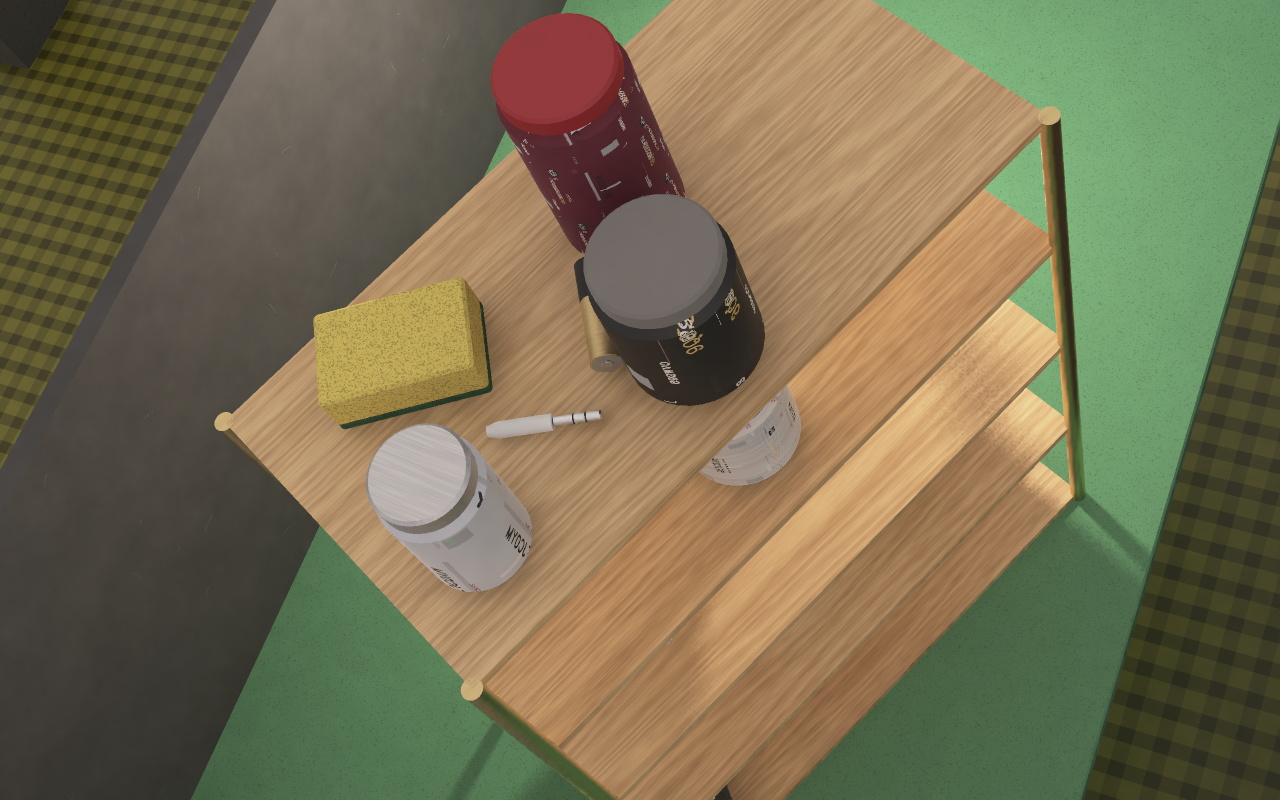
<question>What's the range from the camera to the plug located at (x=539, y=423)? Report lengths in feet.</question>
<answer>3.3 feet</answer>
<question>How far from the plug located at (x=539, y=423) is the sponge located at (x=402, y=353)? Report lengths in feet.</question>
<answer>0.3 feet</answer>
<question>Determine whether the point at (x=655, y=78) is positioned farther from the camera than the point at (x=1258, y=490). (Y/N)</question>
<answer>N</answer>
